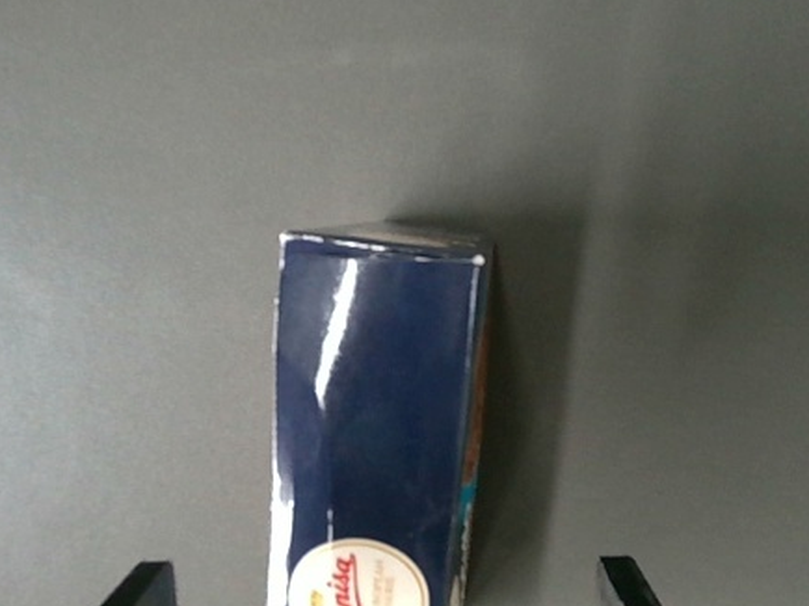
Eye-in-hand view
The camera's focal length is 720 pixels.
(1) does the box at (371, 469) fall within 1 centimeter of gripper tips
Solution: no
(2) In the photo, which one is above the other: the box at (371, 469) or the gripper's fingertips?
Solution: the box at (371, 469)
